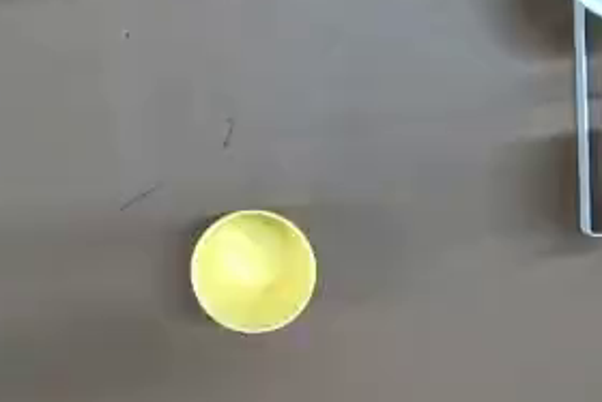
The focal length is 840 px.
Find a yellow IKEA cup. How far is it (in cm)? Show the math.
Pixel: (252, 274)
Edge pixels: (190, 273), (317, 273)
Size in the image = 317 - 190 = 127 px
True size ≈ 8.0 cm
Depth = focal length * true size / size in the image = 840 * 8.0 / 127 = 52.9 cm
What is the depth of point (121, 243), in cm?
59.1
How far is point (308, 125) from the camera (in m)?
0.581
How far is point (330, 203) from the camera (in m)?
0.585
